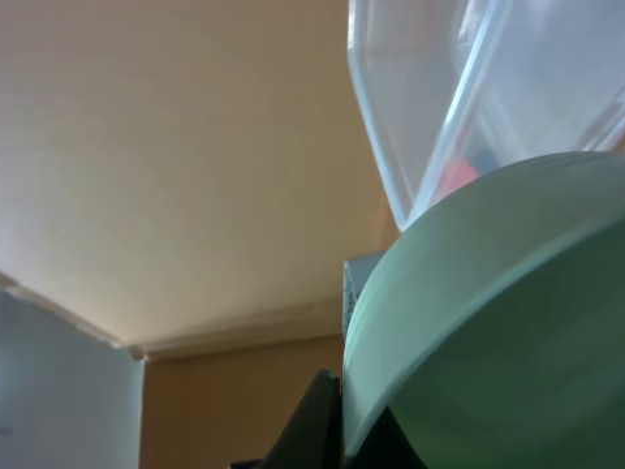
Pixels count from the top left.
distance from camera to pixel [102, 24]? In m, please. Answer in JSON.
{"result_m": 0.449}
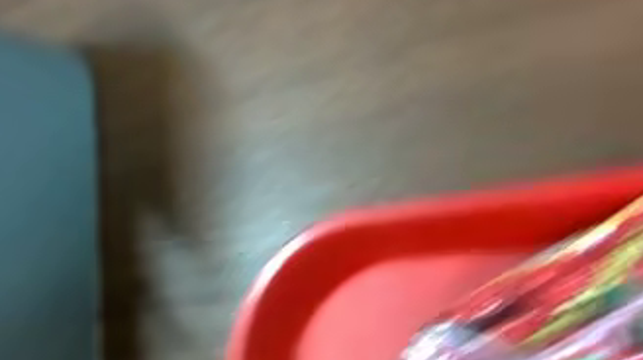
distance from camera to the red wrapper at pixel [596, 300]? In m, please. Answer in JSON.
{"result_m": 0.141}
